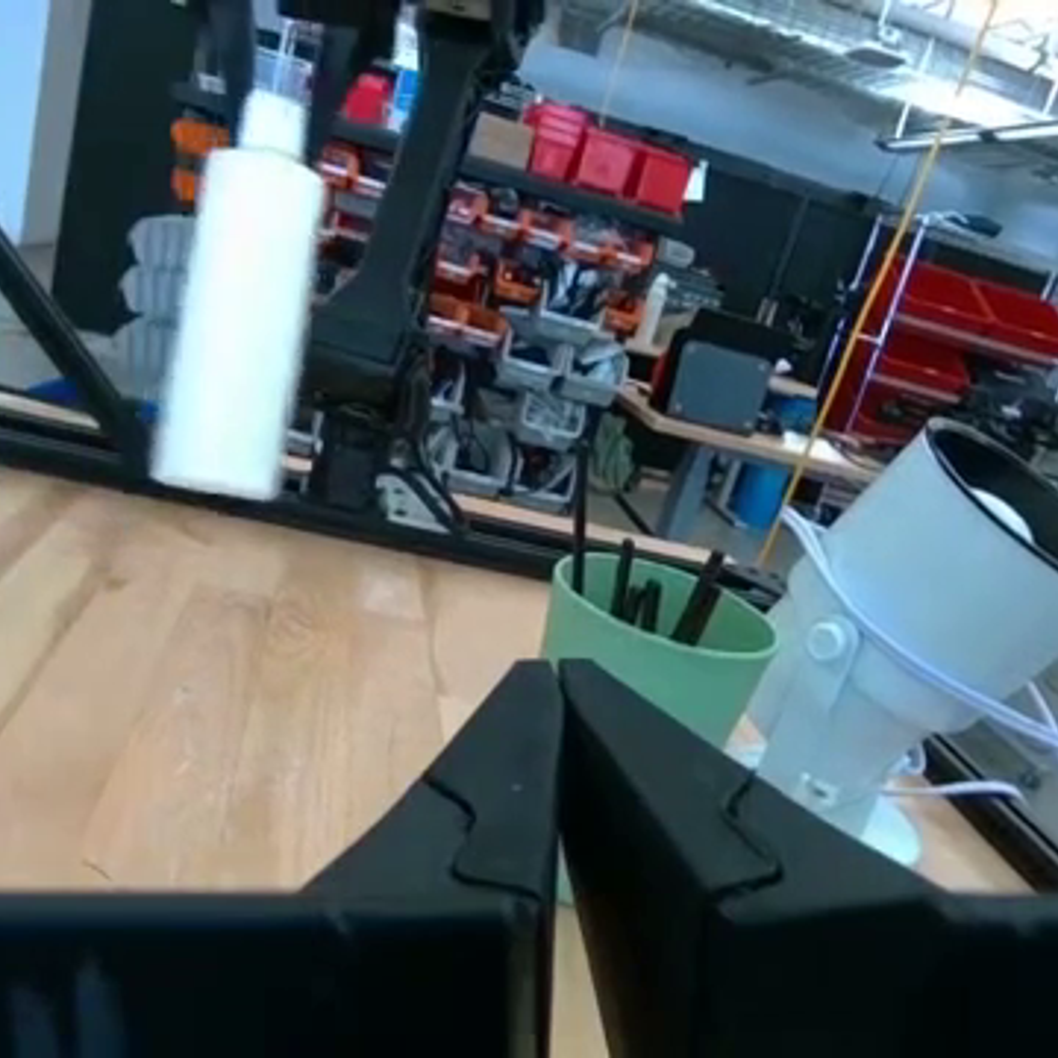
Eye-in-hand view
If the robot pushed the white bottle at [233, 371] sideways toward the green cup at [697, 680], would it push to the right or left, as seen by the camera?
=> right
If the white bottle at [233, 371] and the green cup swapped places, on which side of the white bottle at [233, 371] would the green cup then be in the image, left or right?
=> left
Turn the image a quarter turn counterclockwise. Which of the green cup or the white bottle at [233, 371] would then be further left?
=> the white bottle
